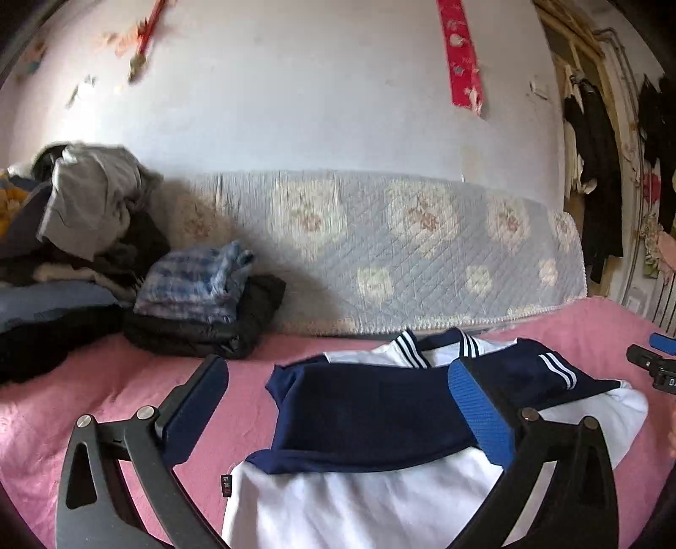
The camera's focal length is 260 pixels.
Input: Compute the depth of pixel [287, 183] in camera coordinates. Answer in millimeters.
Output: 594 millimeters.
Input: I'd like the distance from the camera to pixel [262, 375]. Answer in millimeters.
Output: 353 millimeters.
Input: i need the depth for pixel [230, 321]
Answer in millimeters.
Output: 389 millimeters.
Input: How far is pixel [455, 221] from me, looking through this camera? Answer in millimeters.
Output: 606 millimeters.
